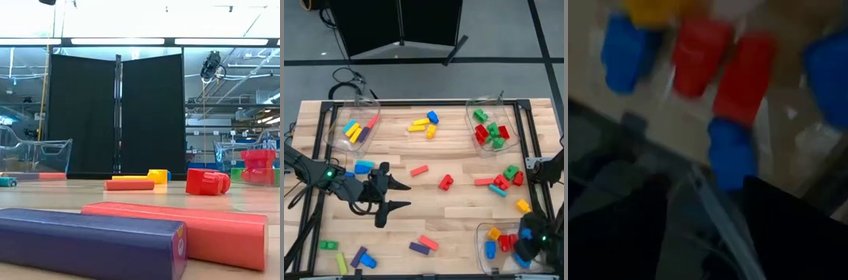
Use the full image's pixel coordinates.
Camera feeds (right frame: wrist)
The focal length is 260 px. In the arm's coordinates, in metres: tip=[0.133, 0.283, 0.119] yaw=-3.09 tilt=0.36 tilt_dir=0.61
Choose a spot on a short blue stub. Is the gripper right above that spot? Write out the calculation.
Short blue stub: pixel (731, 152)
Spot straight below the gripper: (735, 105)
Error right in the image: about 0.001 m
Error up in the image: about -0.040 m
Image right, in the arm's axes = (cos(yaw), sin(yaw)) = (cos(-3.09), sin(-3.09)) = (-0.999, -0.052)
Image up, in the arm's axes = (-sin(yaw), cos(yaw)) = (0.052, -0.999)
Move = error right * image right + error up * image up = 0.001 * (-0.999, -0.052) + (-0.040) * (0.052, -0.999) = (-0.003, 0.040) m
New position = tip + move = (0.133, 0.283) + (-0.003, 0.040) = (0.130, 0.323) m
Distance to move = sqrt((-0.003)^2 + 0.040^2) = 0.040 m
Lined up (within 0.02 m)? 0.040 >= 0.02, so no
